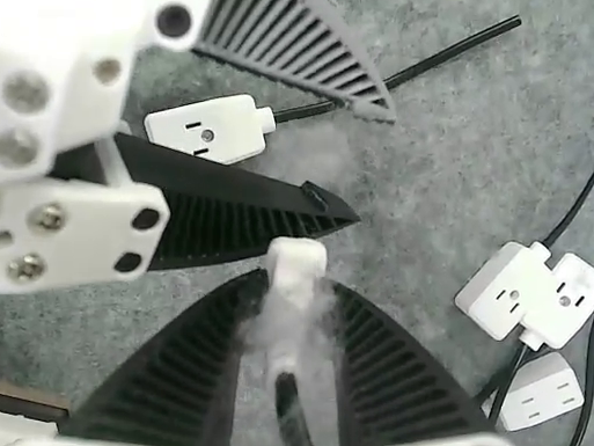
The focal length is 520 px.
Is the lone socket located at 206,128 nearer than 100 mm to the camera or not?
No.

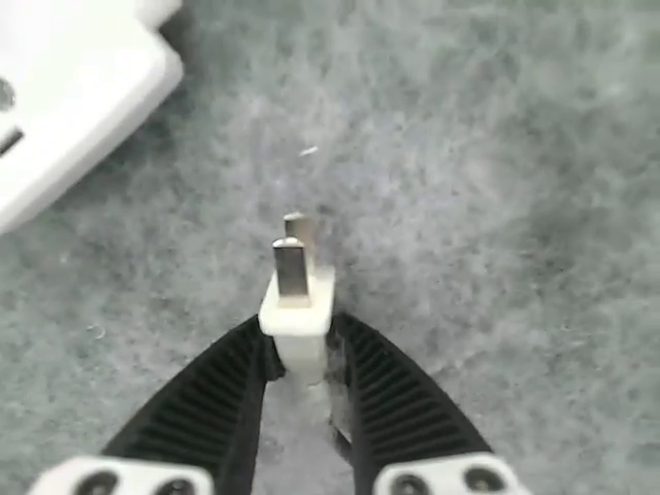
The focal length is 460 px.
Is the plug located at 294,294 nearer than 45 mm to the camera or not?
No.

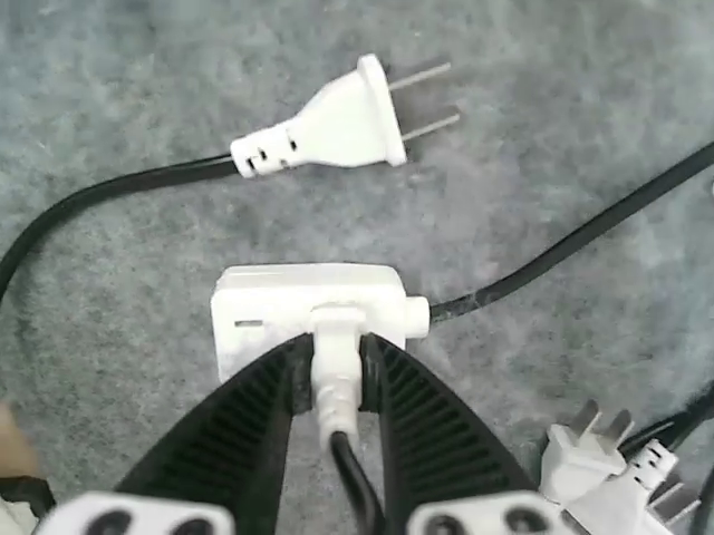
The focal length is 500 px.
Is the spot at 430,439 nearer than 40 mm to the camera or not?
No.

